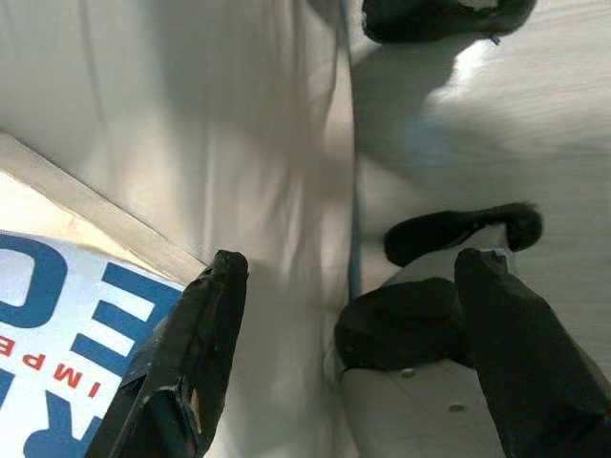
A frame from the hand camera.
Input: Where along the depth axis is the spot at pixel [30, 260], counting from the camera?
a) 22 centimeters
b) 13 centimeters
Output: b
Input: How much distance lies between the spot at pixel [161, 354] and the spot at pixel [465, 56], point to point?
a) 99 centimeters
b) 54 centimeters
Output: b
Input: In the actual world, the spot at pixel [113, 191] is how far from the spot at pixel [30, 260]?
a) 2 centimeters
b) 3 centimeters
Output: b
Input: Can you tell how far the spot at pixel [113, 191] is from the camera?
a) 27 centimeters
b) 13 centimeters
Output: b
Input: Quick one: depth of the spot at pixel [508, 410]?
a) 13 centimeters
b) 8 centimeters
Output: b
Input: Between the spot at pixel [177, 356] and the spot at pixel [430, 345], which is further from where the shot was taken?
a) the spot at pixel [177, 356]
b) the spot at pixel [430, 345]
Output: b
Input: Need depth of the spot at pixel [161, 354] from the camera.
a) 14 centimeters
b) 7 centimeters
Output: b
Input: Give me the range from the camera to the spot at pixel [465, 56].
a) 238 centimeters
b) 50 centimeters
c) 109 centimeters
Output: b
